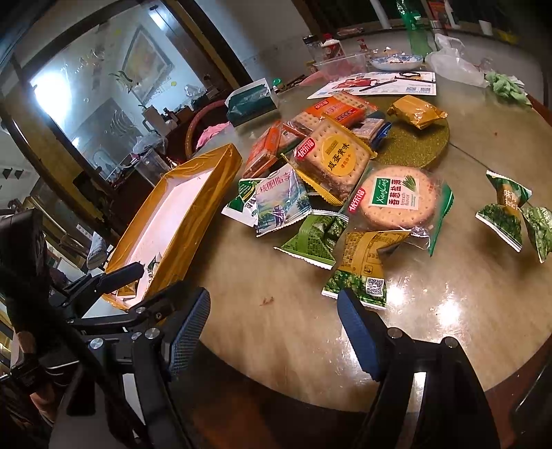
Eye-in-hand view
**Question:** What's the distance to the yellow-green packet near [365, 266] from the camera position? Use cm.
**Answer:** roughly 13 cm

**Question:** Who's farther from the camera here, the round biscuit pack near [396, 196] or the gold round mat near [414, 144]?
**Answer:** the gold round mat

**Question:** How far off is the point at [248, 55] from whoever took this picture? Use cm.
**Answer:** roughly 146 cm

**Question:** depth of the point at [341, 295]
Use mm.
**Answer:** roughly 111 mm

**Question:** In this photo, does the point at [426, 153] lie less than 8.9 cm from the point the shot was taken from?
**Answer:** no

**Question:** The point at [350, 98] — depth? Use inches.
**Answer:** roughly 10 in

